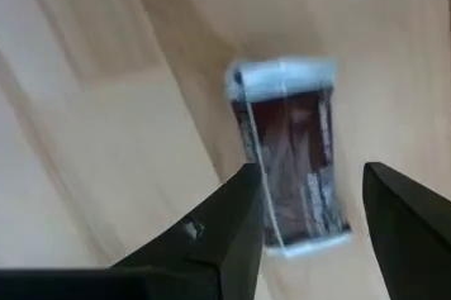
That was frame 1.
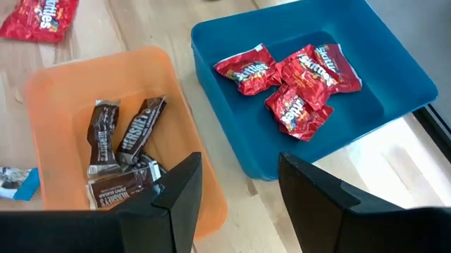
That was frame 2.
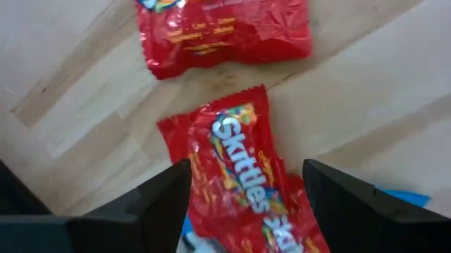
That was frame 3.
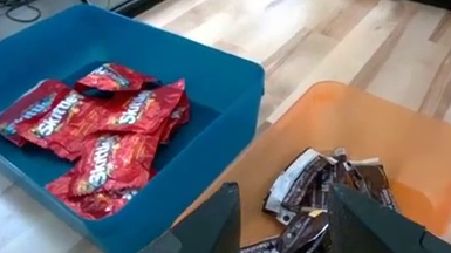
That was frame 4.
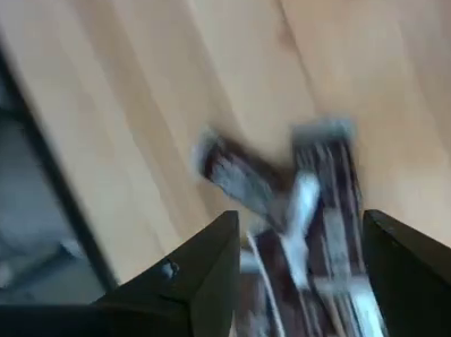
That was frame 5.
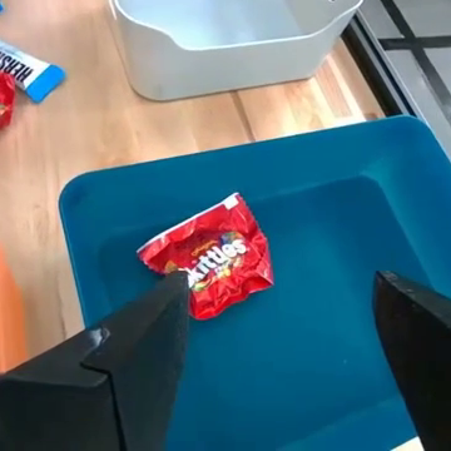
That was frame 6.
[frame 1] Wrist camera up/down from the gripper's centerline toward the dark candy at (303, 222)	Down
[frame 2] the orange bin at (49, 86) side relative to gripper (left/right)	Left
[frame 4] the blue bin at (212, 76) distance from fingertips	26.5 cm
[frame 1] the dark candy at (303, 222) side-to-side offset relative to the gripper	0.5 cm left
